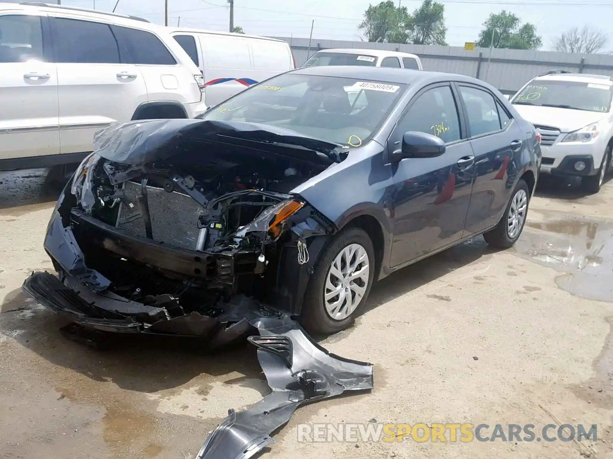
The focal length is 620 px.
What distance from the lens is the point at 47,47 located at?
6.57 m

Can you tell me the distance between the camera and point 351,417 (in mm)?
3229

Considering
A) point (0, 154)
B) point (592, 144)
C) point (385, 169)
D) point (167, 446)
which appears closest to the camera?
point (167, 446)

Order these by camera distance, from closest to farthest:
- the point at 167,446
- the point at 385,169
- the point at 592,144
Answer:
the point at 167,446, the point at 385,169, the point at 592,144

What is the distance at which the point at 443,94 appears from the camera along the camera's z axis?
5.09m

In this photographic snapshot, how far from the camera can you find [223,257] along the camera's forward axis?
341cm

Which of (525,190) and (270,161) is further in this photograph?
(525,190)

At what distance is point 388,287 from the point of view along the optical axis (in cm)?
519

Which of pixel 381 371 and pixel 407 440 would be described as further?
pixel 381 371

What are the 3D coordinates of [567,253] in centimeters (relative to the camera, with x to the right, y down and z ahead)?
(275, 25, 659)

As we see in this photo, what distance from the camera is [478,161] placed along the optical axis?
17.2 feet

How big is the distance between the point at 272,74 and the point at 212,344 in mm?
9042

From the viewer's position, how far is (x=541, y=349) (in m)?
4.24

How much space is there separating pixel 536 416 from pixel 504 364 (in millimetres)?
593

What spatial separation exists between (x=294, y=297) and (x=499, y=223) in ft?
10.7

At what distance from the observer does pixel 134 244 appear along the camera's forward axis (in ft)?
12.0

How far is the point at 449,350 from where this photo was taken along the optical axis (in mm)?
4105

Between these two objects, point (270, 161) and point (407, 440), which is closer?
point (407, 440)

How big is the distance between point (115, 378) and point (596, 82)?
10152 mm

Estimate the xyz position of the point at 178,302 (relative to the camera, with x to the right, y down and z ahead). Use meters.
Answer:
(-0.72, 0.41, 3.52)

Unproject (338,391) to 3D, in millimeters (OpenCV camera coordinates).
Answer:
(173, 877, 3385)

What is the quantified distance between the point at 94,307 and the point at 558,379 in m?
2.80

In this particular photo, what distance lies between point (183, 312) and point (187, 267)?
246 millimetres
